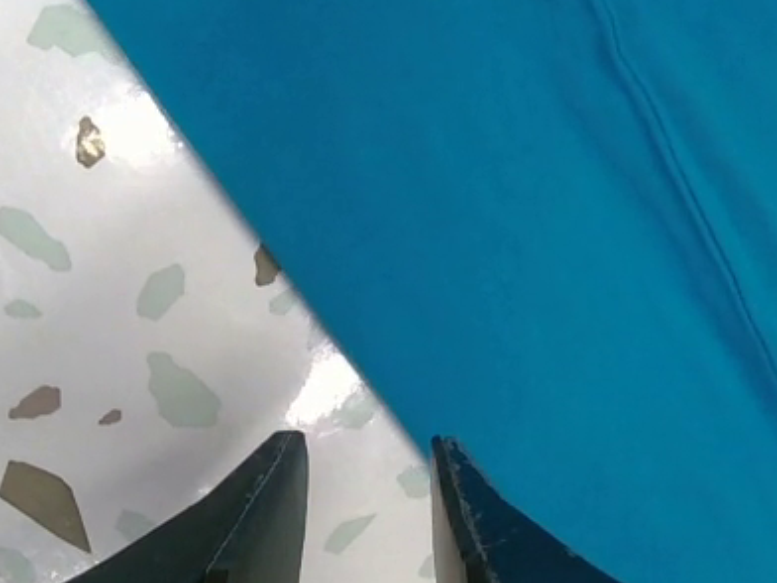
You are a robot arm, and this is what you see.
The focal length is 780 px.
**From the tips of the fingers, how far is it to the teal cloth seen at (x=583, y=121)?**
0.112 m

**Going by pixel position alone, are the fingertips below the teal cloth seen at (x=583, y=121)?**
yes

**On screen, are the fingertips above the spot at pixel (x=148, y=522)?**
yes

